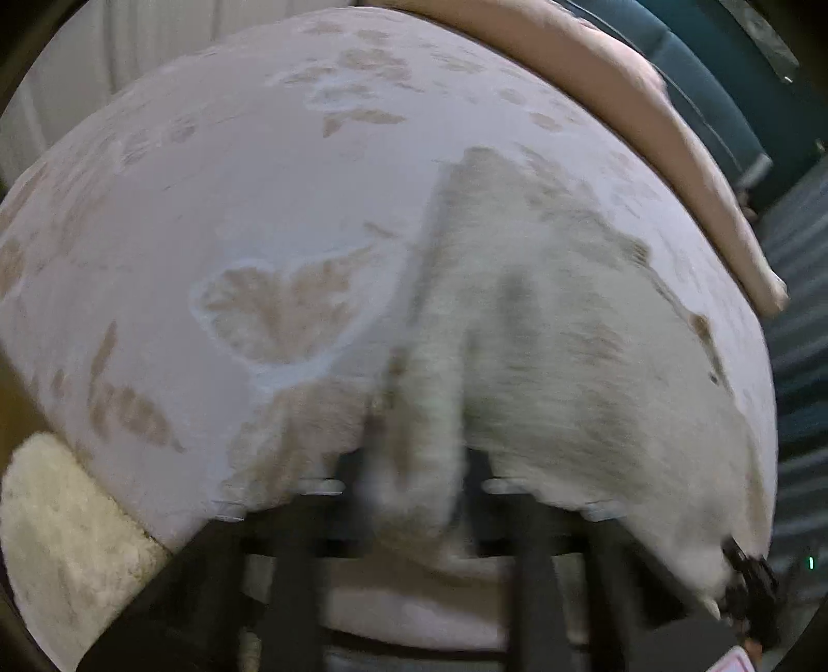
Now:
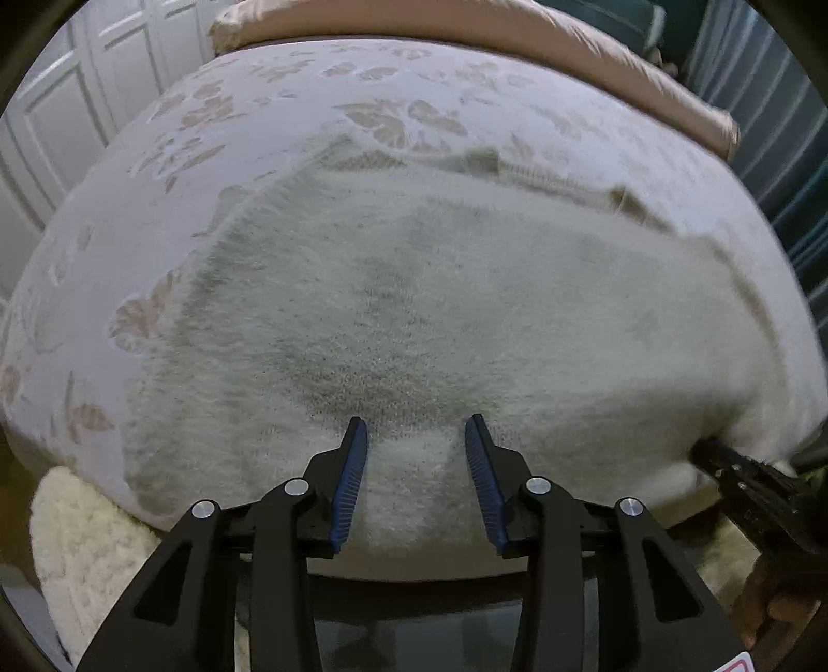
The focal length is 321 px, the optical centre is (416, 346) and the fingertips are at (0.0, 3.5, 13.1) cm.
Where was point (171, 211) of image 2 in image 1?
[331, 168]
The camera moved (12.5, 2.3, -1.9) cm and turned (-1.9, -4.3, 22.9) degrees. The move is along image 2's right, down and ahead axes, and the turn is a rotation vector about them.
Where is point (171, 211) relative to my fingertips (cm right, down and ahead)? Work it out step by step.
In image 1: (331, 168)
Lens distortion: too large to triangulate
Estimated depth ≈ 19.1 cm
Right of the camera ≈ -20.5 cm
Down from the camera ≈ -11.3 cm
From the fingertips = (right, down, depth) - fingertips = (-20.5, -11.3, 19.1) - (0.0, 3.5, 13.1) = (-20.5, -14.8, 6.0) cm
Would closing now pinch that exact spot? no
